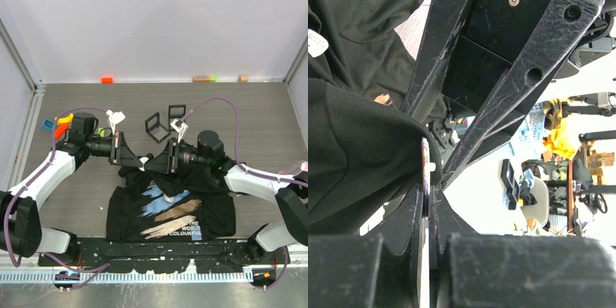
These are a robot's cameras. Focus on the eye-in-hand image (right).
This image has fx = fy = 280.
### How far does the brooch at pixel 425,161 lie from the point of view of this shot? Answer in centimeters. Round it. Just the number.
14

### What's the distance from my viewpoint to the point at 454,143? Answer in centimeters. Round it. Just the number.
57

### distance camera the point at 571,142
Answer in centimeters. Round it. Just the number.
198

